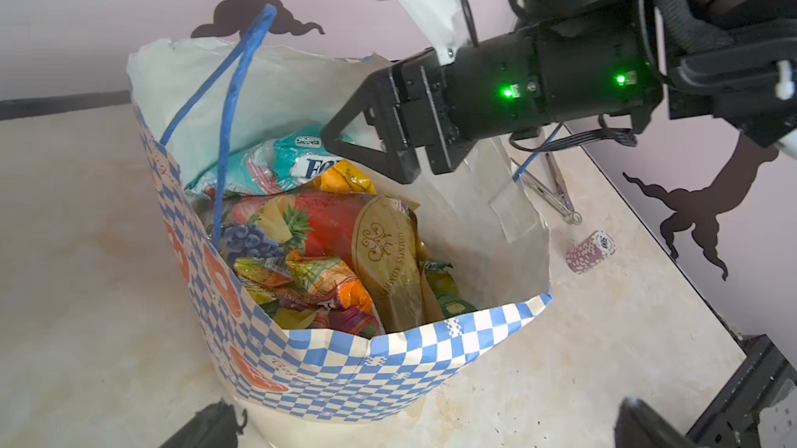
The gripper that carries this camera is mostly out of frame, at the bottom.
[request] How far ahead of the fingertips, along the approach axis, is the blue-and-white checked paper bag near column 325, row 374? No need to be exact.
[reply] about 11 cm
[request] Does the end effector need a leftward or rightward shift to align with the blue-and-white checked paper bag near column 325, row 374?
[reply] left
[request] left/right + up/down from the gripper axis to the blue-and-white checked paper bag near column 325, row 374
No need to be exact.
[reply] 6 cm left; 11 cm down
